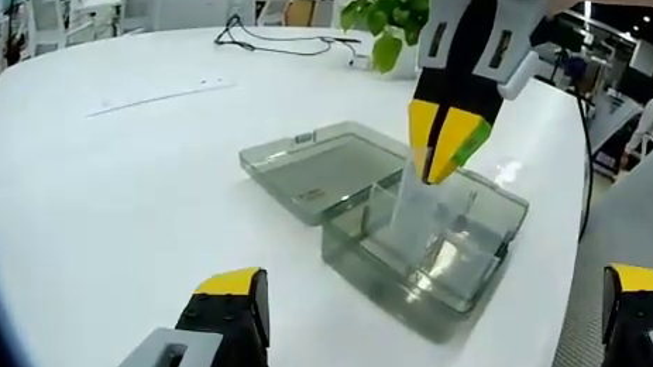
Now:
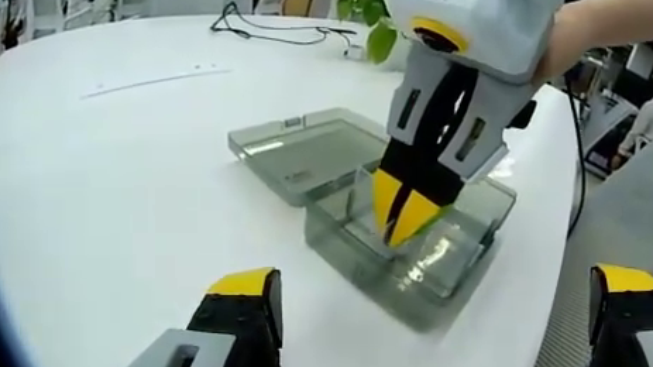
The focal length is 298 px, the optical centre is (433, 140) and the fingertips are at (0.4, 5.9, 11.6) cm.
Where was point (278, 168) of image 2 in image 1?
[291, 186]
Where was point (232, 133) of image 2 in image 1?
[243, 151]
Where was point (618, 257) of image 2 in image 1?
[630, 259]
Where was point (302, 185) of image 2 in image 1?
[317, 203]
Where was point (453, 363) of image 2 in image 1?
out of view
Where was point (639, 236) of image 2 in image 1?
[649, 240]
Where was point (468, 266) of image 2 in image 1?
[484, 278]
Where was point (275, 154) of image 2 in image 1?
[287, 171]
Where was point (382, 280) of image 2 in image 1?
[398, 293]
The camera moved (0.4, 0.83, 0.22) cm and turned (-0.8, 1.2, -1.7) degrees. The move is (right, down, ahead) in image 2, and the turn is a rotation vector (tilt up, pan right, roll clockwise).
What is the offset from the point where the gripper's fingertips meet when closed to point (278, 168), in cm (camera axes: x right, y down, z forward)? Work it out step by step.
Same point in image 1: (291, 186)
Lens distortion: too large to triangulate
Depth by eye: about 22.0 cm
Right of the camera: about -12.7 cm
Down from the camera: about 2.3 cm
Offset = (right, down, depth) - fingertips = (-12.7, 2.3, 22.0) - (0.4, 5.9, 11.6) = (-13.1, -3.6, 10.4) cm
Between the fingers? no
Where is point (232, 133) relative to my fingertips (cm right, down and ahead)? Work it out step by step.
Same point in image 1: (243, 151)
Lens distortion: too large to triangulate
Depth by eye: about 22.5 cm
Right of the camera: about -18.2 cm
Down from the camera: about -0.7 cm
Offset = (right, down, depth) - fingertips = (-18.2, -0.7, 22.5) - (0.4, 5.9, 11.6) = (-18.6, -6.6, 10.9) cm
Between the fingers? no
